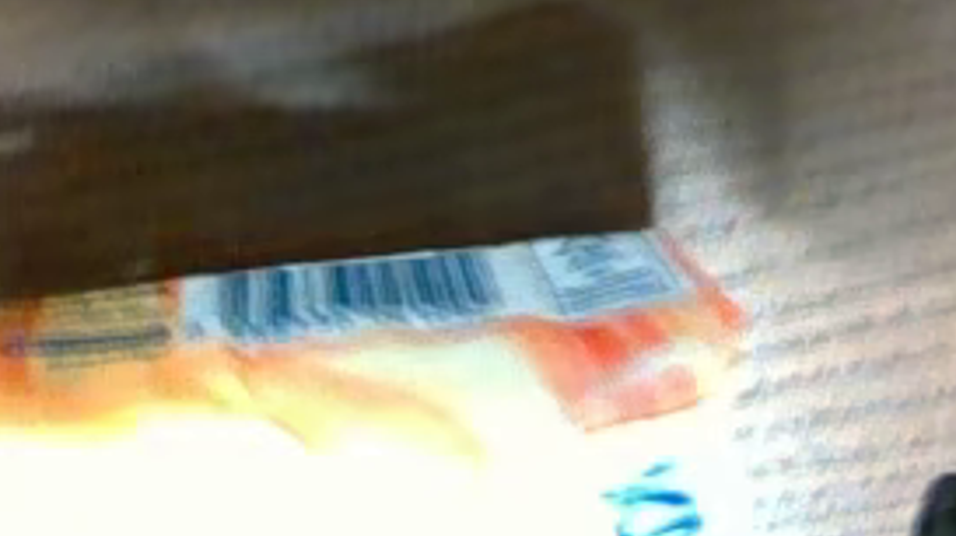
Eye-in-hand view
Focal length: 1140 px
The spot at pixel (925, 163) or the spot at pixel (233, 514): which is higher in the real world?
the spot at pixel (233, 514)
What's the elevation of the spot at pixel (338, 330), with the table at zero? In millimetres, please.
22 mm
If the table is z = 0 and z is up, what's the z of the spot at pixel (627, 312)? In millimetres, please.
22 mm
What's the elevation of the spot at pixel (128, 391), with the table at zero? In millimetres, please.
27 mm
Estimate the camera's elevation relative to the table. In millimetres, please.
103 mm
